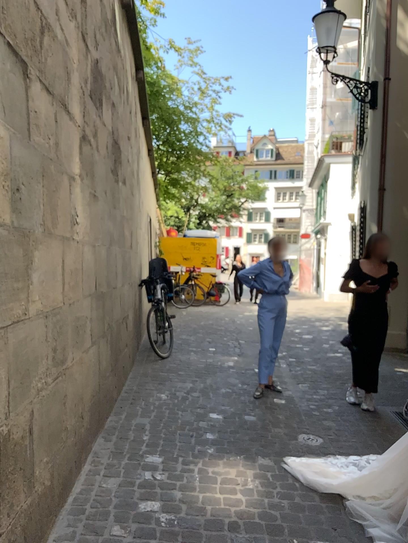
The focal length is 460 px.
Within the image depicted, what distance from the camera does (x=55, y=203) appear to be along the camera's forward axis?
220 cm

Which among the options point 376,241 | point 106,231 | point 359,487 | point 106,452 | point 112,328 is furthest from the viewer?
point 376,241

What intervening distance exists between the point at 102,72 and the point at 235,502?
10.3 ft

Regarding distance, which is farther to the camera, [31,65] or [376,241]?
[376,241]

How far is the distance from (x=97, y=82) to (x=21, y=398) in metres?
2.51

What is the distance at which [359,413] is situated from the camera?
409cm

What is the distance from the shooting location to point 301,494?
8.49 ft

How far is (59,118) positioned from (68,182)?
33 cm

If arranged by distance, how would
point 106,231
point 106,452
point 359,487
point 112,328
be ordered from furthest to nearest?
point 112,328 > point 106,231 > point 106,452 > point 359,487

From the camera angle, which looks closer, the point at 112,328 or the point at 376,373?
the point at 112,328

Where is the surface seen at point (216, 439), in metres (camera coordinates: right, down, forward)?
(0.09, 1.21, 3.29)

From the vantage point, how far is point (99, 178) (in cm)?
346

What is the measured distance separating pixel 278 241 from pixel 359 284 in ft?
3.11

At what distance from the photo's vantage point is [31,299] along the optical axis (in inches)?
73.2

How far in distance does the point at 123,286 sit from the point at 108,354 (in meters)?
1.00

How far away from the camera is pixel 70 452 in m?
2.47

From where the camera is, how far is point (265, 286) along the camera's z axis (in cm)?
455

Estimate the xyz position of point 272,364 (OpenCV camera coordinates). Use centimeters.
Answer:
(68, 96, 464)

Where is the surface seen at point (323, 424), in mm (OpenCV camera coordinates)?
(964, 1261, 3744)

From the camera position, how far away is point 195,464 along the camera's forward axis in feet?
9.40

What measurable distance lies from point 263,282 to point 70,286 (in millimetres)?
2438

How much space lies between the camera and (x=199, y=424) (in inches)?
140

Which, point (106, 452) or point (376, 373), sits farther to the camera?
point (376, 373)
